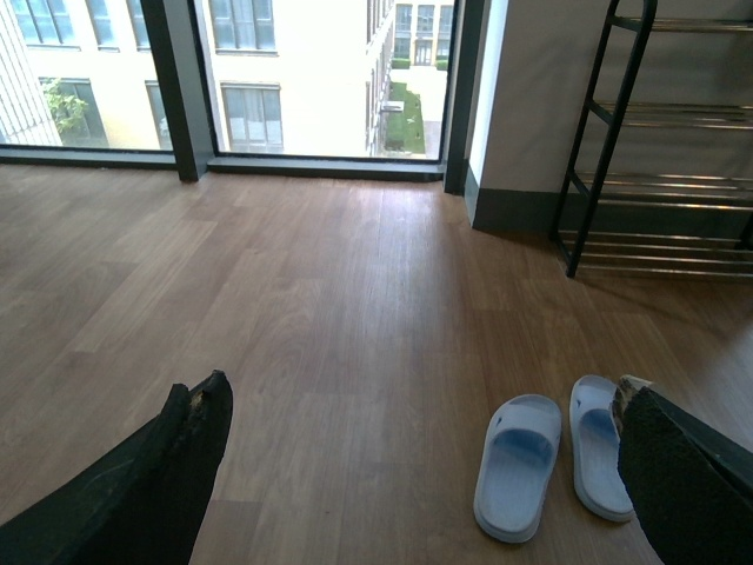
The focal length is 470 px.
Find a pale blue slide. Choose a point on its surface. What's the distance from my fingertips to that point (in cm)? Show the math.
Where the fingertips would meet: pixel (417, 388), depth ≈ 10.2 cm
Pale blue slide: pixel (521, 444), depth ≈ 64.4 cm
Forward = object depth − fingertip depth = 64.4 − 10.2 = 54.2 cm
Right of the fingertips ≈ 19.1 cm
Down from the fingertips ≈ 19.2 cm
Distance = √(forward² + right² + down²) = √(54.2² + 19.1² + 19.2²) = 60.6 cm
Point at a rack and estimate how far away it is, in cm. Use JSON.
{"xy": [725, 258], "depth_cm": 113.3}
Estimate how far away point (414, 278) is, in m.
1.031
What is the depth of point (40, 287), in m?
0.984
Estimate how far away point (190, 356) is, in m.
0.808
